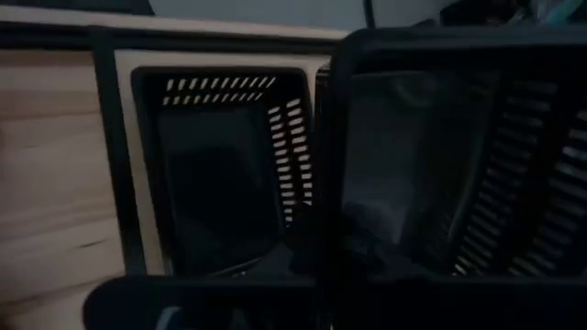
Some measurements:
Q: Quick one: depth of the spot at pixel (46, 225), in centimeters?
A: It's roughly 29.9 cm from the lens.
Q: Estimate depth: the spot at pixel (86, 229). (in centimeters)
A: The spot at pixel (86, 229) sits about 31.6 cm away.
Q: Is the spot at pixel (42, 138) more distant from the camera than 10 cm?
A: yes
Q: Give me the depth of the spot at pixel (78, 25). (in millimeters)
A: I'd estimate 308 mm.
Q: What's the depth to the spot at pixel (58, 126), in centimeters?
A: Estimated at 30.5 cm.
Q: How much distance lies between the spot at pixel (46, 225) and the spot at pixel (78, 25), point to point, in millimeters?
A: About 209 mm, straight-line.
